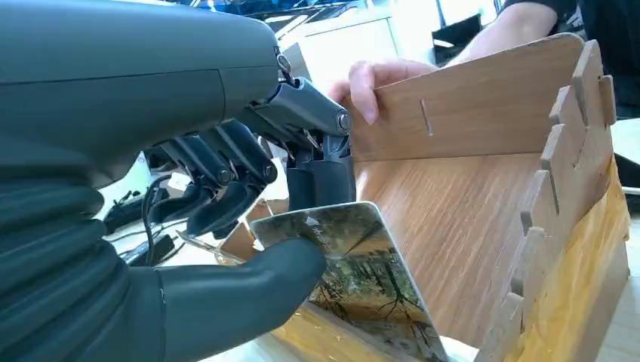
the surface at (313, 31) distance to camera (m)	0.449
